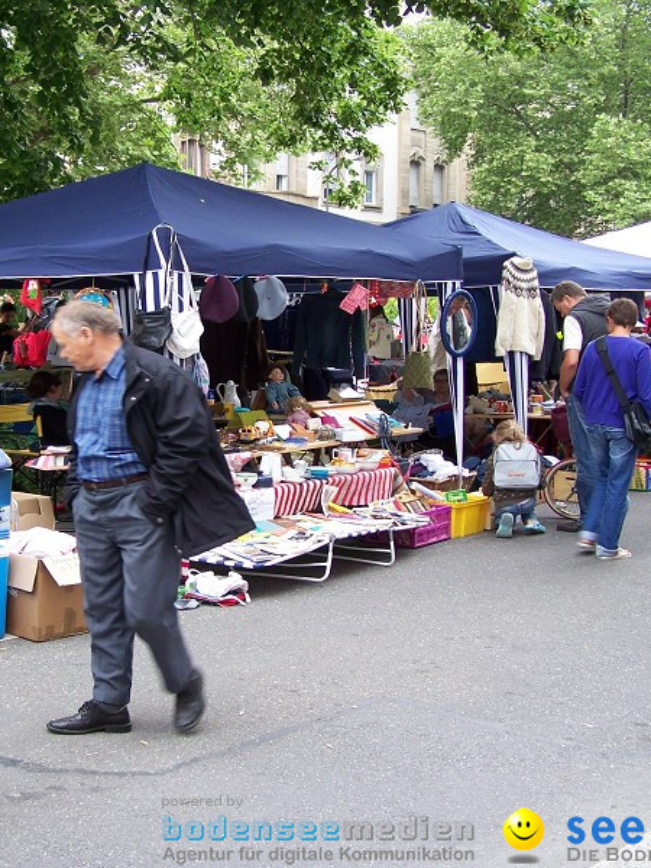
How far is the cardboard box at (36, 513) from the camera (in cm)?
852.3
